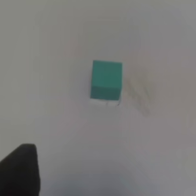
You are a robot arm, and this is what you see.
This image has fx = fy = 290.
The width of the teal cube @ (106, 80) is 4 centimetres.
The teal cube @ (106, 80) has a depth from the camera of 38 centimetres.
